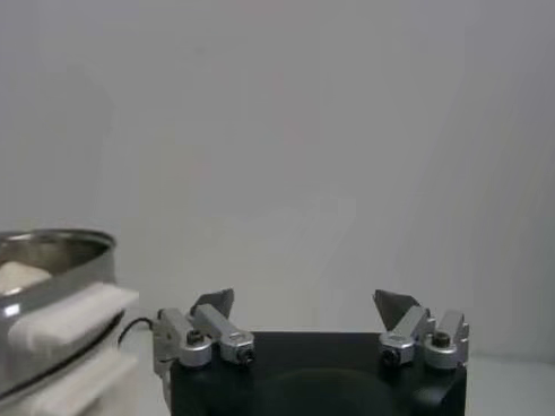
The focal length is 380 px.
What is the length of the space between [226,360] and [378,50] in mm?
439

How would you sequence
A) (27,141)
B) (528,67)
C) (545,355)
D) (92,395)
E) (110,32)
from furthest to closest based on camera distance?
(27,141)
(110,32)
(545,355)
(528,67)
(92,395)

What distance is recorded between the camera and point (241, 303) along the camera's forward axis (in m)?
0.576

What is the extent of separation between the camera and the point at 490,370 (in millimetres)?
477

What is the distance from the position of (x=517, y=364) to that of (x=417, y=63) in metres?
0.415

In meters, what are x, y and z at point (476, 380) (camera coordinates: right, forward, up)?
(0.250, 0.458, -0.217)

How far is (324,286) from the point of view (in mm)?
542

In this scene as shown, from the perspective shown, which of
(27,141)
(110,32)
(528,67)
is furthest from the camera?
(27,141)

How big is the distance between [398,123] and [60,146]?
534 millimetres

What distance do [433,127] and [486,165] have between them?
0.271ft

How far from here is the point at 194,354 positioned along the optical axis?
5.47 inches

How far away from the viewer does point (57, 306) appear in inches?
10.58

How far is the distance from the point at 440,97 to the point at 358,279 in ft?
0.866

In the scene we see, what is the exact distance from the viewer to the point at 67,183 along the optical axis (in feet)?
2.082

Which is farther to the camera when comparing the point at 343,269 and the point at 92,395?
the point at 343,269

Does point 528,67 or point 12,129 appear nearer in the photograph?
point 528,67

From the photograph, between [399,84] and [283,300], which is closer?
[399,84]

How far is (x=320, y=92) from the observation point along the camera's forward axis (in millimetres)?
496

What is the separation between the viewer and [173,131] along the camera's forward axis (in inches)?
22.38

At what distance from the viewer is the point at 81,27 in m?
0.569

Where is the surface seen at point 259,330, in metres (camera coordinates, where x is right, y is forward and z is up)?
(-0.027, 0.574, -0.188)

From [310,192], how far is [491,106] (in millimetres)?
252

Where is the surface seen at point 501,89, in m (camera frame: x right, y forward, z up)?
(0.272, 0.446, 0.143)
